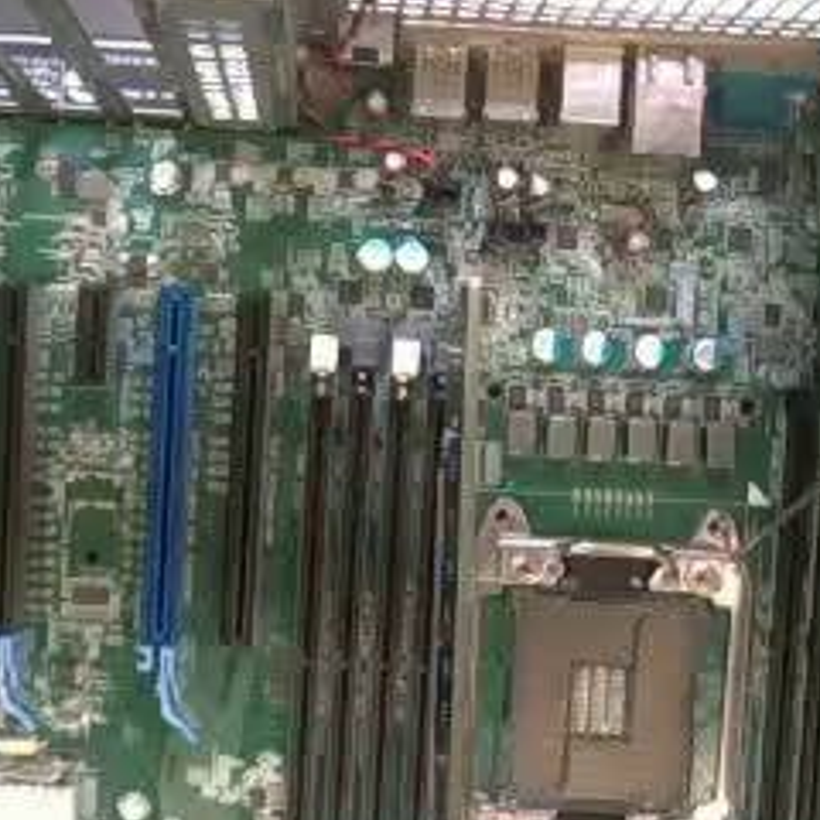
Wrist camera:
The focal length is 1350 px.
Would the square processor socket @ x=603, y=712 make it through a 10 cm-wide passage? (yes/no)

yes

